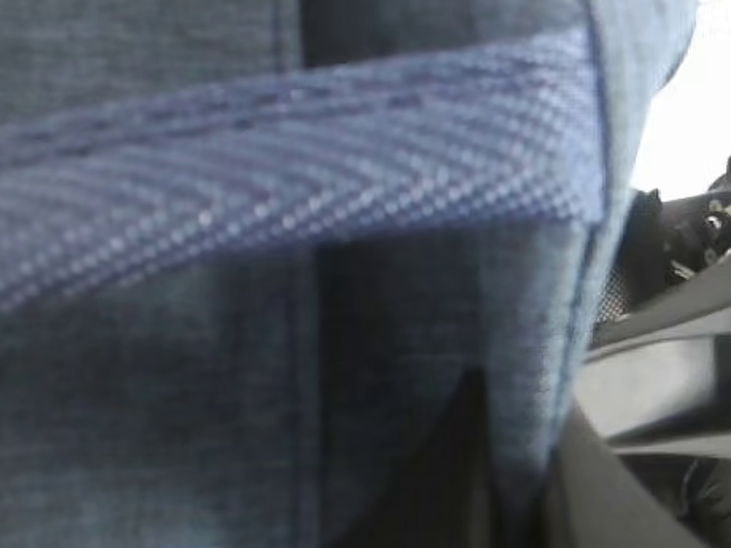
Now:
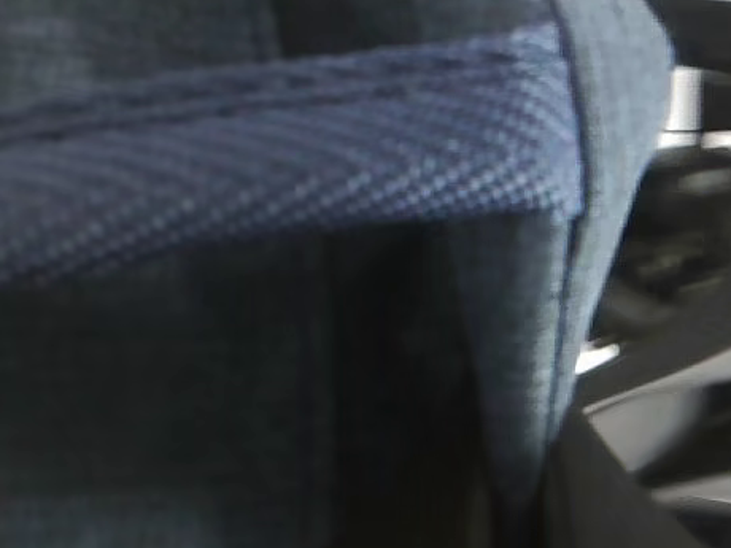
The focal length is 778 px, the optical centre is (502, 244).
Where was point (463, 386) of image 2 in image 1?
moved
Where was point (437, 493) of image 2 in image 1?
on the gripper
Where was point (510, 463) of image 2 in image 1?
on the gripper
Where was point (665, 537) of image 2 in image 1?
on the gripper
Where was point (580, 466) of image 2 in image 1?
on the gripper
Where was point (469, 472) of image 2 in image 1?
on the gripper
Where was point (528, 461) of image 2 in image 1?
on the gripper
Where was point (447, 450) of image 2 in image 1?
on the gripper
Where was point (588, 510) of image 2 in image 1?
on the gripper
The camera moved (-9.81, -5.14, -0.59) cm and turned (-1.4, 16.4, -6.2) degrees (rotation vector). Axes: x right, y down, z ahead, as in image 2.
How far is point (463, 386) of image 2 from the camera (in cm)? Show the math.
Match in image 1: it moved, so can't triangulate
Depth by eye ~ 11.4 cm
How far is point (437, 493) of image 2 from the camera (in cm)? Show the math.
Match in image 1: it moves with the camera, so can't triangulate
Depth by eye ~ 8.4 cm
